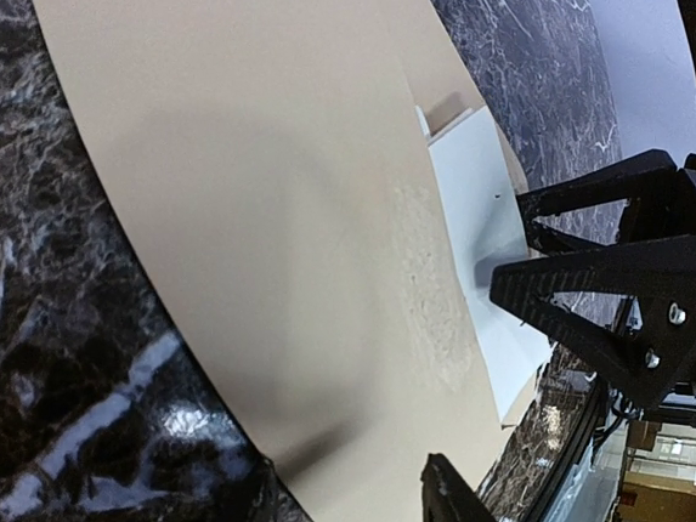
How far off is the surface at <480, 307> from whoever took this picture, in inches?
6.1 in
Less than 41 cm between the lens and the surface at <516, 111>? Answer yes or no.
Yes
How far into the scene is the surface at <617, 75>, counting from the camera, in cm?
49.3 cm
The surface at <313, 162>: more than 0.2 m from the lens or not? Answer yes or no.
No
